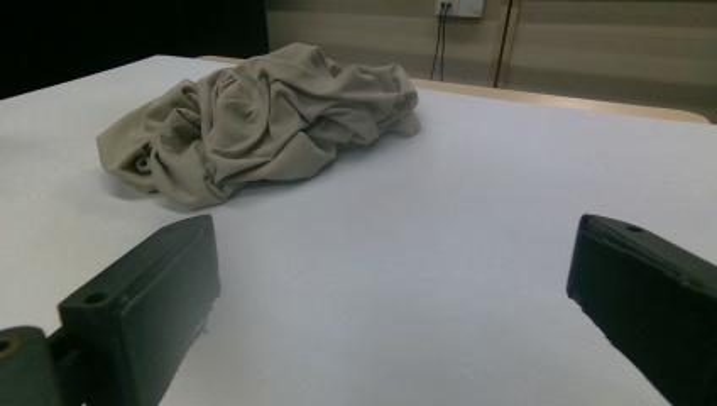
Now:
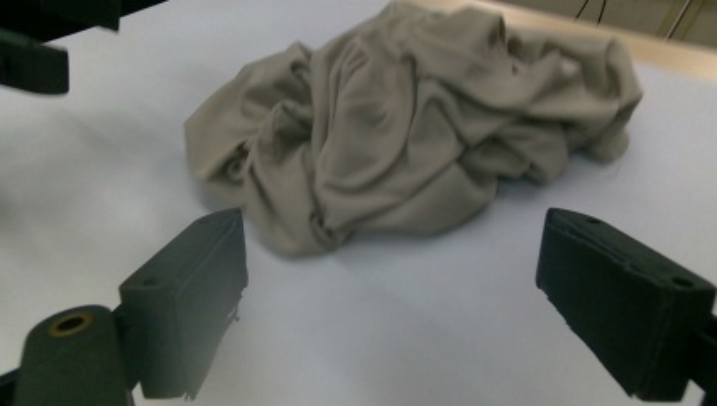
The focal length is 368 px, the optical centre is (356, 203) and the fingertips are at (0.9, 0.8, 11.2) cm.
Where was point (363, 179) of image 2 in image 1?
[240, 147]
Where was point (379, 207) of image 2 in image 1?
[254, 163]
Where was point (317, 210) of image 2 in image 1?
[209, 175]
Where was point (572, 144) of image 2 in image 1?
[379, 122]
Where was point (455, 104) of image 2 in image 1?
[295, 95]
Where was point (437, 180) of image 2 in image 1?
[290, 142]
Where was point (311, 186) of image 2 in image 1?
[204, 160]
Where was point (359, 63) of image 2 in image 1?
[230, 81]
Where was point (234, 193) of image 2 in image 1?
[143, 178]
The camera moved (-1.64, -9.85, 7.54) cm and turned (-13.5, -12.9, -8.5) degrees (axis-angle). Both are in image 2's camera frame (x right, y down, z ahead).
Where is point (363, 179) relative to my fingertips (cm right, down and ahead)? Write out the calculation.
Same point in image 1: (240, 147)
Lens distortion: small
Without the rotation = (240, 147) rotated by (13.5, 12.9, 8.5) degrees = (338, 46)
Parallax in y = 46 - 179 = -133 px
Pixels from centre = 46 - 203 = -157 px
Depth = (focal length × move down - pixels from centre × move ahead) / parallax = (368 × (-9.85) - (-157) × 7.54) / (-133) = (-3624.8 - (-1183.78)) / (-133) = -2441.02 / (-133) = 18.4 cm
Right of the camera = (x - centre x) × depth / focal length = (363 - 356) × 18.4 / 368 = 0.3 cm
Down from the camera = (y - centre y) × depth / focal length = (179 - 203) × 18.4 / 368 = -1.2 cm
Offset = (right, down, depth) - fingertips = (0.3, -1.2, 18.4) - (0.9, 0.8, 11.2) = (-0.6, -2.0, 7.2) cm
Between the fingers? no
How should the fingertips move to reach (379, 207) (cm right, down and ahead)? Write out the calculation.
Same point in image 1: (254, 163)
Lens distortion: small
Without the rotation = (254, 163) rotated by (13.5, 12.9, 8.5) degrees = (350, 65)
Parallax in y = 65 - 207 = -142 px
Pixels from centre = 65 - 203 = -138 px
Depth = (focal length × move down - pixels from centre × move ahead) / parallax = (368 × (-9.85) - (-138) × 7.54) / (-142) = (-3624.8 - (-1040.52)) / (-142) = -2584.28 / (-142) = 18.2 cm
Right of the camera = (x - centre x) × depth / focal length = (379 - 356) × 18.2 / 368 = 1.1 cm
Down from the camera = (y - centre y) × depth / focal length = (207 - 203) × 18.2 / 368 = 0.2 cm
Offset = (right, down, depth) - fingertips = (1.1, 0.2, 18.2) - (0.9, 0.8, 11.2) = (0.2, -0.6, 7.0) cm
Between the fingers? no
